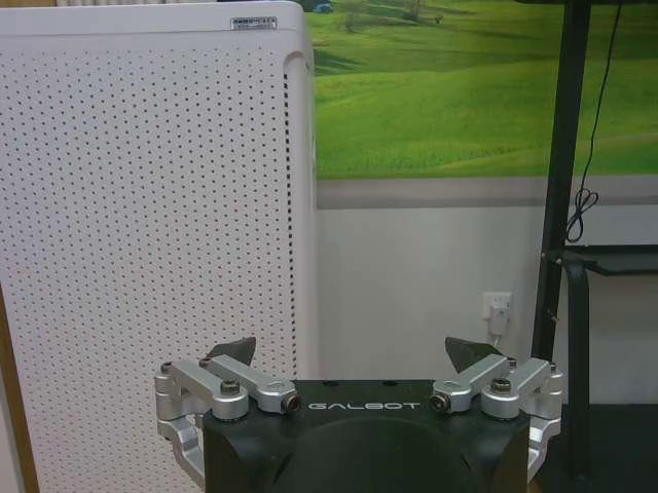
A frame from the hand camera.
Along the viewing direction, how far away is the spot at pixel (10, 196)?
668 mm
So how far away from us is the spot at pixel (306, 282) in this picture?
702 mm
quick q: the spot at pixel (352, 93) farther from cam than the spot at pixel (118, 315)?
yep
Measure how far the spot at pixel (357, 119) and the spot at pixel (306, 282) are from each other.
604 mm
Where along the depth axis is the spot at pixel (385, 156), counting from the camera?
1138 mm
Tell me the distance between the camera and the spot at pixel (324, 88).
1106 mm
I'd like the distance from the camera to the spot at pixel (357, 119).
1119 mm
